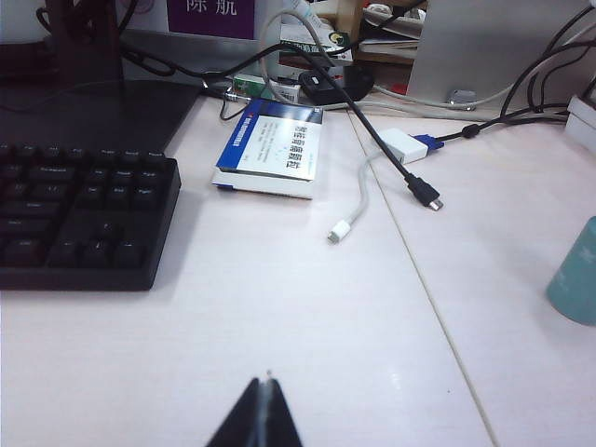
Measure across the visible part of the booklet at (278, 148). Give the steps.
Actual size ≈ 9.7 cm
Endpoints: (227, 141), (318, 154)
Size in the image = √((318 - 227)² + (154 - 141)²) = 92 px
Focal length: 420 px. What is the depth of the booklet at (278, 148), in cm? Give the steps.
Distance from the camera = focal length × actual size / size in the image = 420 × 9.7 / 92 = 44.3 cm
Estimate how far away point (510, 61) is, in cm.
58.9
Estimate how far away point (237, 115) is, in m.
0.541
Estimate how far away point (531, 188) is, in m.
0.463
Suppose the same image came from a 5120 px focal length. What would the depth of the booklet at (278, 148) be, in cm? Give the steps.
Distance from the camera = focal length × actual size / size in the image = 5120 × 9.7 / 92 = 539.8 cm
